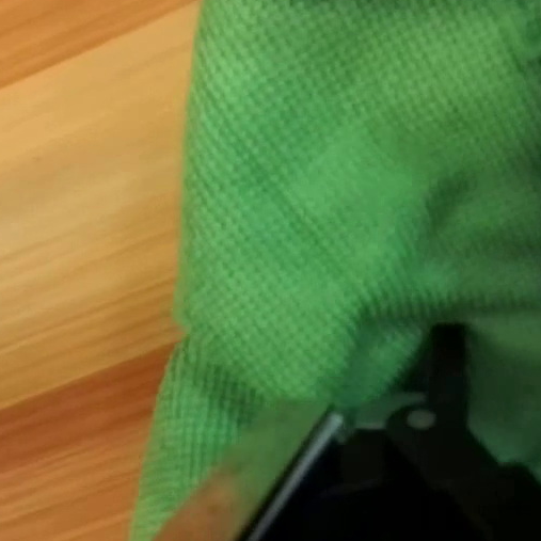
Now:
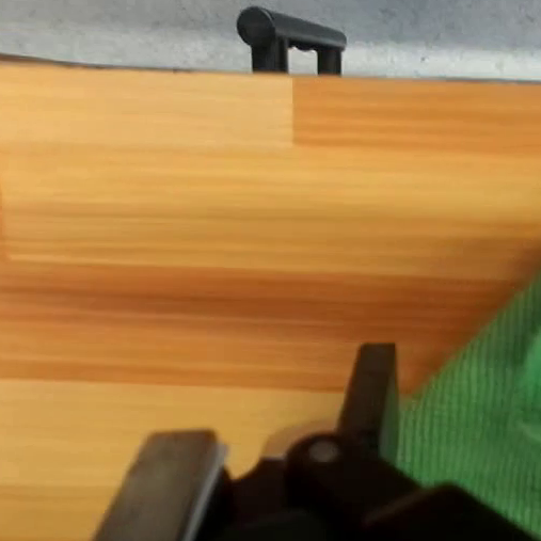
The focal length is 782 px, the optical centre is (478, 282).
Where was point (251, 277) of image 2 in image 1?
out of view
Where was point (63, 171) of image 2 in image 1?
out of view
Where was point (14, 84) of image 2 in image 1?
out of view
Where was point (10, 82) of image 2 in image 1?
out of view
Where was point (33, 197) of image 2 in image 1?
out of view
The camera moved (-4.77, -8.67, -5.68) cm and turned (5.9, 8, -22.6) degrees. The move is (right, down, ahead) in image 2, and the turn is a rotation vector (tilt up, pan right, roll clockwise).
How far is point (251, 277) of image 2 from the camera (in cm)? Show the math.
In image 1: out of view, so can't triangulate
Depth by eye ~ 19.2 cm
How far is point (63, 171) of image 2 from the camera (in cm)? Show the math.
In image 1: out of view, so can't triangulate
Depth by eye ~ 18.6 cm
